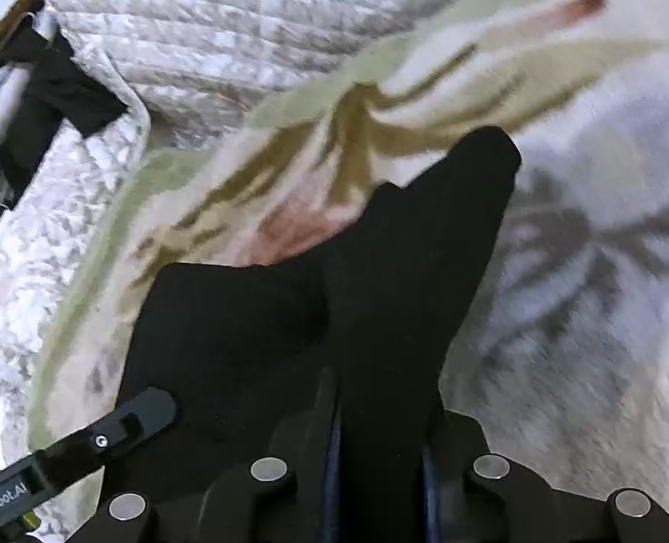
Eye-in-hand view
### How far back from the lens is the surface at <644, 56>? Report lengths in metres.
0.172 metres.

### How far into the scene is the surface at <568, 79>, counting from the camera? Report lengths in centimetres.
20.1 centimetres.

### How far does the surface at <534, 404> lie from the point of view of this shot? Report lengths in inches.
5.5 inches.

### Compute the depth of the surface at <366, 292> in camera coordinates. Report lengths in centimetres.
16.0 centimetres.

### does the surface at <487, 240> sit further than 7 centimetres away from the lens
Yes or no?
Yes.

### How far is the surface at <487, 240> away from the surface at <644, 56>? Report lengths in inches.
5.6 inches.

